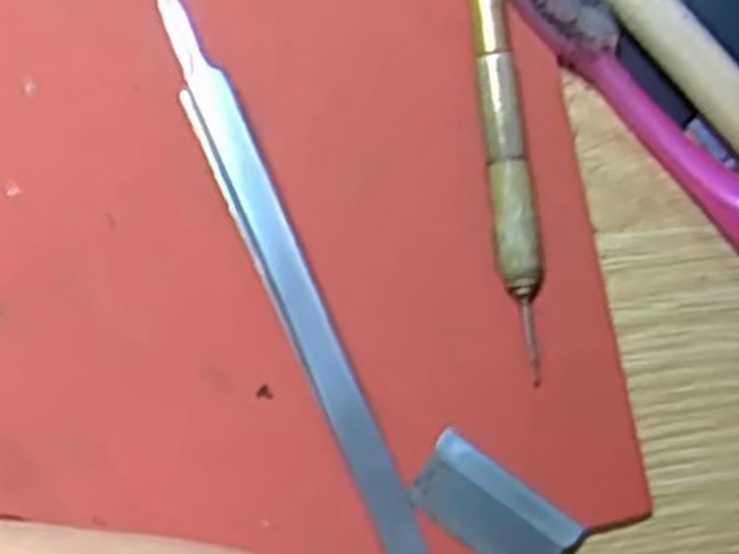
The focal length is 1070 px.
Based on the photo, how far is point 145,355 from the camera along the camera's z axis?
22.7 centimetres

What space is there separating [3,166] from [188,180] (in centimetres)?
3.8

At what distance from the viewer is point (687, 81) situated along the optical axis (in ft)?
0.807

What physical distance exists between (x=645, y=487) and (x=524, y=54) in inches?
4.04

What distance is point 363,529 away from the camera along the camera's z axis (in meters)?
0.228

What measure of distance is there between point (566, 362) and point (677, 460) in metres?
0.038

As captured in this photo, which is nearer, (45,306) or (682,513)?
(45,306)

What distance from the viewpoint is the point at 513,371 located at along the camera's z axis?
24.0 cm

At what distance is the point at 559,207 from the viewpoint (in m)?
0.249

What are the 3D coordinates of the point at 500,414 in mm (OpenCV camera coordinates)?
(29, 31, 240)

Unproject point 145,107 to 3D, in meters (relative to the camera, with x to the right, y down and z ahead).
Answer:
(-0.048, -0.036, 0.232)

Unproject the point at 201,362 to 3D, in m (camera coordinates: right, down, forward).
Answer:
(-0.036, 0.018, 0.229)

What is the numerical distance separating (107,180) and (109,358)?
0.038 meters

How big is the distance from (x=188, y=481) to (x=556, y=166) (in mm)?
109

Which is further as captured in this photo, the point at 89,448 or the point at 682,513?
the point at 682,513

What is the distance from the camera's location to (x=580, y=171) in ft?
0.839

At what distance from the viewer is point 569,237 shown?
9.83 inches

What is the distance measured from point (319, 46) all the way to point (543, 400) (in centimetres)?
9.2

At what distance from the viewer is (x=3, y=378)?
221 millimetres

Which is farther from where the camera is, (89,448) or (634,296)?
(634,296)

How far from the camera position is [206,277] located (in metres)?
0.232
